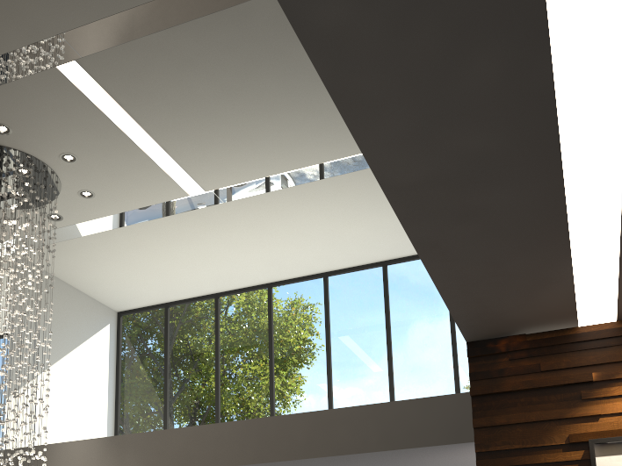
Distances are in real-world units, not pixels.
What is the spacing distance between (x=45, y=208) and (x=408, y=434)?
4.62 m

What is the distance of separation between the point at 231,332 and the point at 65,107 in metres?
4.55

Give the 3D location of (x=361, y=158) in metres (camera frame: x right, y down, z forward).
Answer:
(0.53, -0.75, 8.54)

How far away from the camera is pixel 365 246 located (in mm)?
10357

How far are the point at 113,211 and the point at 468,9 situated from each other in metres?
7.71

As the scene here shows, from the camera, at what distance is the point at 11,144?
26.5ft

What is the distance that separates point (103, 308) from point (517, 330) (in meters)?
8.68

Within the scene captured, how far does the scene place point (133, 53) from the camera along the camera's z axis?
703 cm

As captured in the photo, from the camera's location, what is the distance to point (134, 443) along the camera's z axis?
8.32 metres

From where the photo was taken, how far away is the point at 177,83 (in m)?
7.39

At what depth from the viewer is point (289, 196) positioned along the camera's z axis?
9.16 meters

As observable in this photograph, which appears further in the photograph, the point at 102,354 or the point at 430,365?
the point at 102,354

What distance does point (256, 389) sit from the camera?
1066 cm

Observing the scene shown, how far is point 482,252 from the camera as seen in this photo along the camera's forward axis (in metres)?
3.37

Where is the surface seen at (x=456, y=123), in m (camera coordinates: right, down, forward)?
(0.45, -0.33, 2.55)

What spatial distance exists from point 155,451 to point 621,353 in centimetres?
562

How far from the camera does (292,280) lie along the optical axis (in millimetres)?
11164

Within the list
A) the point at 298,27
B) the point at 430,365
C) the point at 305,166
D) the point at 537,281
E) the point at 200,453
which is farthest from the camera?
the point at 430,365

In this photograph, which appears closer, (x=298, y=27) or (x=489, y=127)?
(x=298, y=27)

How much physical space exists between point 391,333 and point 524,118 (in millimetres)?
7937

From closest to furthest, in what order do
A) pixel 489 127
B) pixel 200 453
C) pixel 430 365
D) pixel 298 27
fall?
pixel 298 27 < pixel 489 127 < pixel 200 453 < pixel 430 365

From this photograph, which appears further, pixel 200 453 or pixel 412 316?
pixel 412 316

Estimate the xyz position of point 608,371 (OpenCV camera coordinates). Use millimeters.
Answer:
(1602, 730, 4052)
